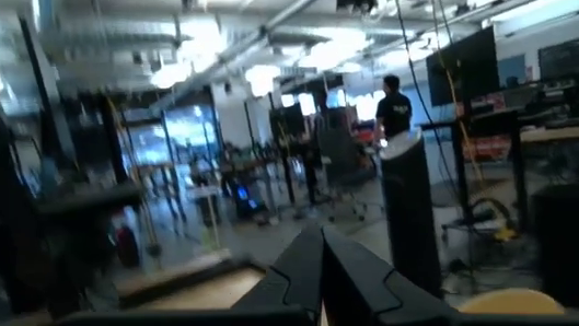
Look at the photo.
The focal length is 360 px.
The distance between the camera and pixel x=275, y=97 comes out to 5.3 metres.
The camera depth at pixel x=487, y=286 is 2.0 metres.
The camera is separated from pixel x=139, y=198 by 1.1 metres.
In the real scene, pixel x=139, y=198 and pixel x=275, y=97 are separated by 4.4 metres, point to point.
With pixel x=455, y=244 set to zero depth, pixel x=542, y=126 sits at -0.4 metres.
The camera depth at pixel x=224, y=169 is 5.1 metres.
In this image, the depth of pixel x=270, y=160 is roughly 4.9 metres.
